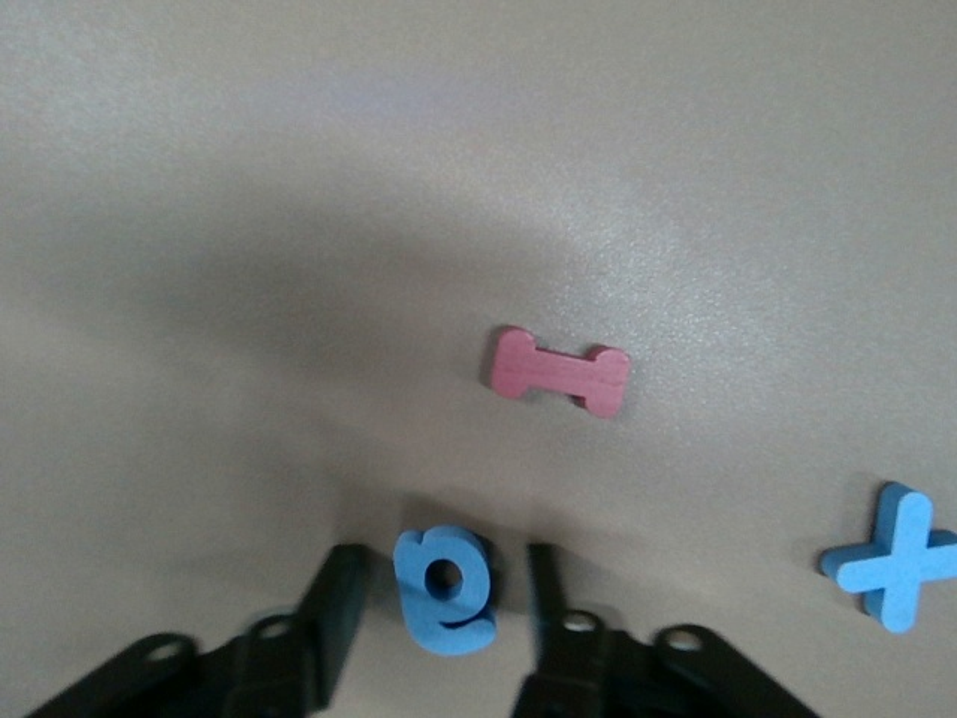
### Estimate how far from the lens the blue letter is. Round it. Say it as you would aloud.
Fifteen centimetres

### how long the blue letter in real life
Round it. Say it as you would aloud.
Three centimetres

